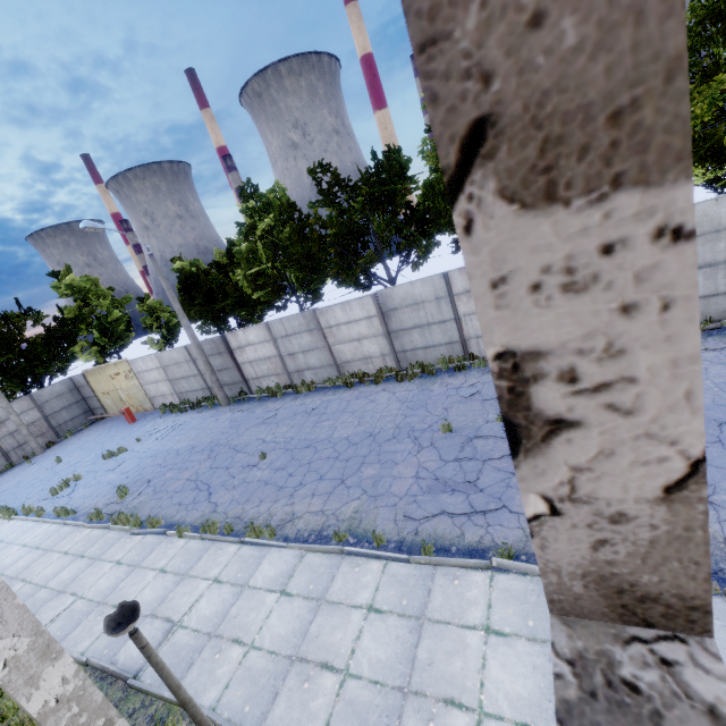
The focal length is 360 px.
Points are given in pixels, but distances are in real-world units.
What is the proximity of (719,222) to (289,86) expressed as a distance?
88753mm

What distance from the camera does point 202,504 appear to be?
11445 millimetres

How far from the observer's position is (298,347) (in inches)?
702

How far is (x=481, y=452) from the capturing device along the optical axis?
9.27 meters

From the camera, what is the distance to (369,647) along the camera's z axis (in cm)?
577

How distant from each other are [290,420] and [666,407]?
50.2 ft

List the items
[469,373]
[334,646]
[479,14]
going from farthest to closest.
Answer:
[469,373] → [334,646] → [479,14]

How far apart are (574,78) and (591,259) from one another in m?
0.23

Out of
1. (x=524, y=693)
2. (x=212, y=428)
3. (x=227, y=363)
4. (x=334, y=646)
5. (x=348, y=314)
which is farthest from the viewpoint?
(x=227, y=363)

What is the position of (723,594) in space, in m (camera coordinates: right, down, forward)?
(4.83, 3.11, 4.87)

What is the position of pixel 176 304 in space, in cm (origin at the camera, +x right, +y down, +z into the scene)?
(-946, -296, 1841)

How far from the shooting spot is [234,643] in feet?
21.7

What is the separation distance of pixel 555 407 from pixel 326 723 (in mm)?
6626

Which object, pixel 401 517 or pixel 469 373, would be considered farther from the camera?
pixel 469 373

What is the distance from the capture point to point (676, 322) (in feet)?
1.76

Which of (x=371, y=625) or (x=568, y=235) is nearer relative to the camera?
(x=568, y=235)

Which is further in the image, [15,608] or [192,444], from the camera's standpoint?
[192,444]

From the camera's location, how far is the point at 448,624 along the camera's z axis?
5688 millimetres

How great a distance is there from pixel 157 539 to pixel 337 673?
7.43m

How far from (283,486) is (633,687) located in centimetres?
1101

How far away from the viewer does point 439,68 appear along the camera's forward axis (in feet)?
1.69

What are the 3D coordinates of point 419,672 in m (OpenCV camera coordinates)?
(0.81, 4.45, 5.22)

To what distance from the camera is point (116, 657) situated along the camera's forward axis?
718 cm
